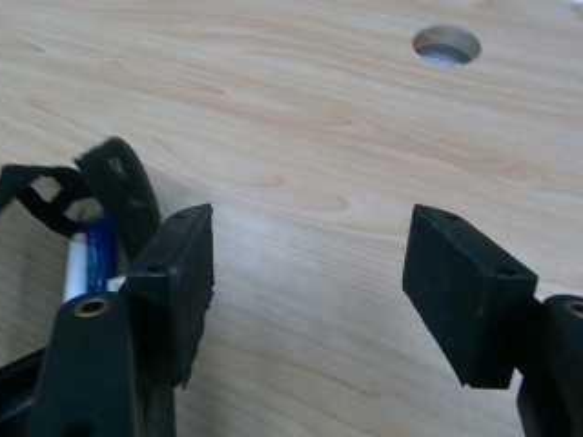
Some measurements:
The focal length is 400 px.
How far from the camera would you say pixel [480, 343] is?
0.077 metres
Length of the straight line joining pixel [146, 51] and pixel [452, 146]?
0.250 metres
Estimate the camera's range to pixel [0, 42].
0.338 metres
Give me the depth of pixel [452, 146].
0.257 metres
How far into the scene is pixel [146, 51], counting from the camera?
0.321 metres
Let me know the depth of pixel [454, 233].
0.088 metres
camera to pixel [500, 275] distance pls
0.073 metres
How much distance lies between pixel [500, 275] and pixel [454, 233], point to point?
0.017 metres
